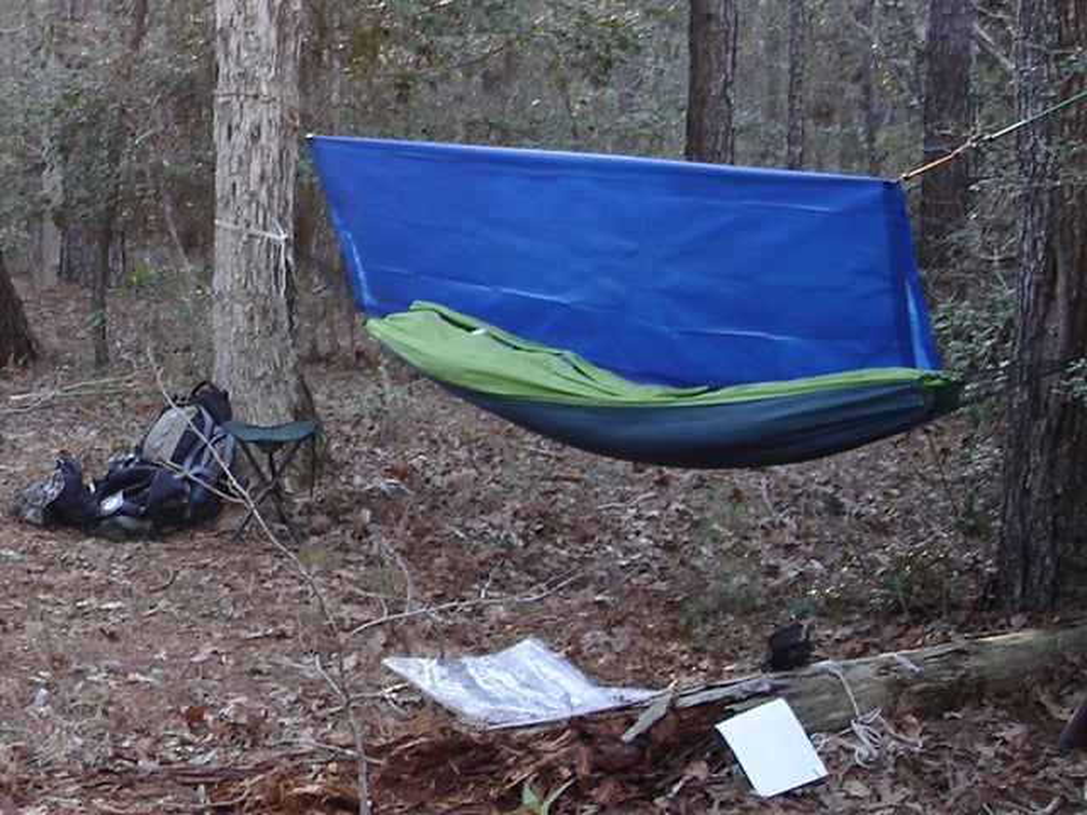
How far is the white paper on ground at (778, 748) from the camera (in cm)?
333.2
